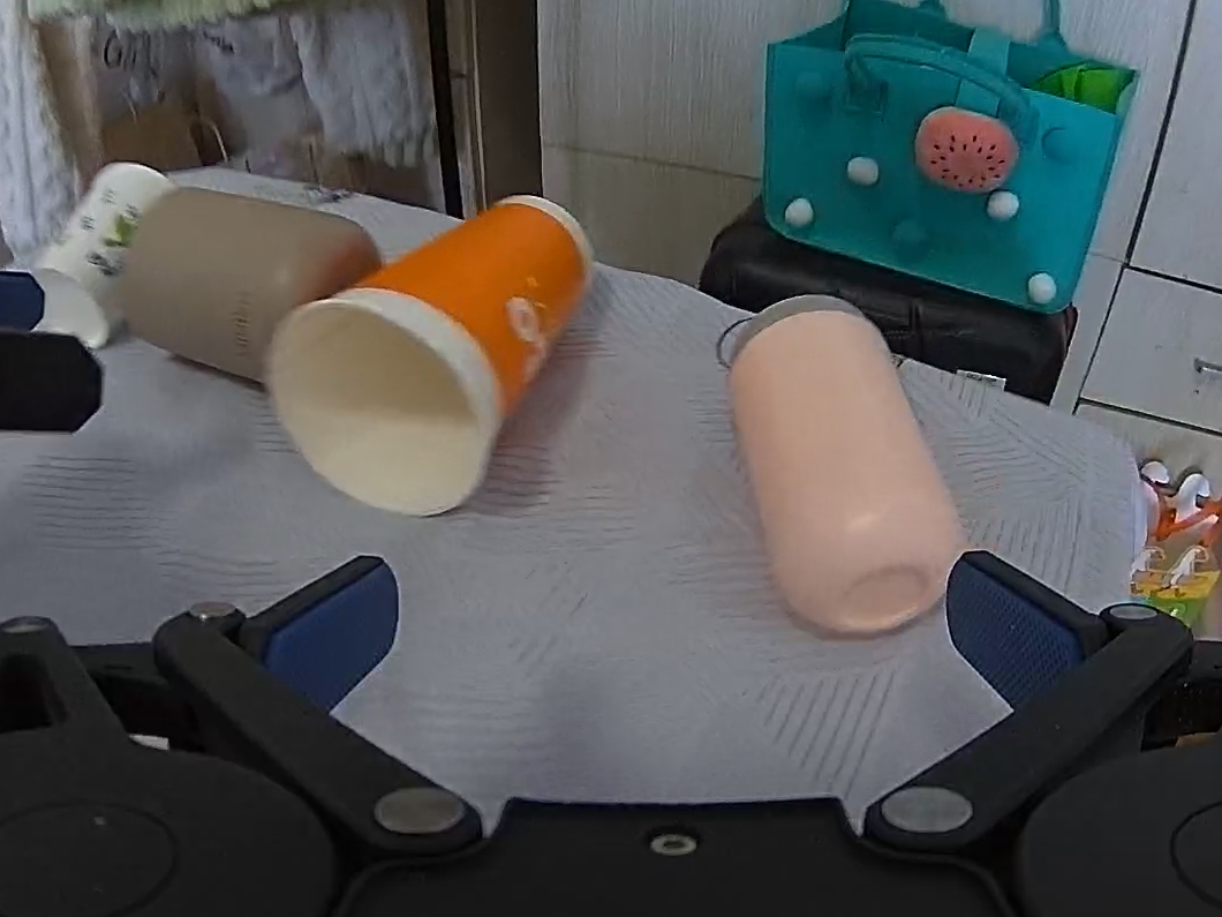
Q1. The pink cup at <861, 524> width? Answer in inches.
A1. Approx. 2.1 inches

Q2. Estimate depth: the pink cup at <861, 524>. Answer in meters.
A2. Approx. 0.227 meters

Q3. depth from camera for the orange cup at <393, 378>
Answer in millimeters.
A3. Approx. 271 millimeters

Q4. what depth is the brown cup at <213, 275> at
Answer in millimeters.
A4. Approx. 294 millimeters

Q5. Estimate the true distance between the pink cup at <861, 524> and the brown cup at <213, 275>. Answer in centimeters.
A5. Approx. 24.7 centimeters

